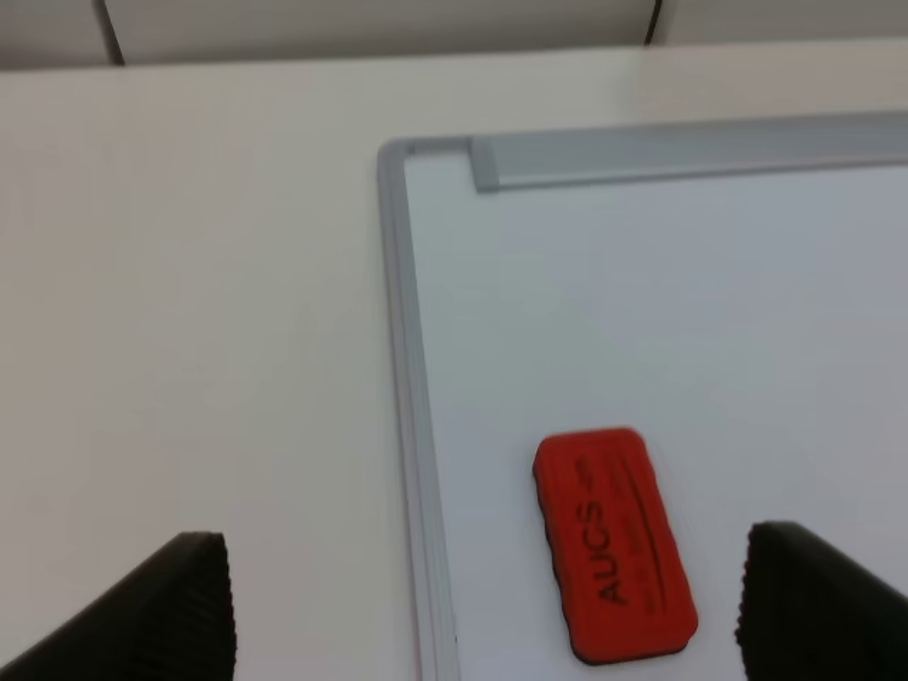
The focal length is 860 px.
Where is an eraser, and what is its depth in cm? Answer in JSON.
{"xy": [613, 545], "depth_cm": 41.2}
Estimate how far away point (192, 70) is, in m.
0.604
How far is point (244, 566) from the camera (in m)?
0.419
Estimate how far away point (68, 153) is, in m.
0.558
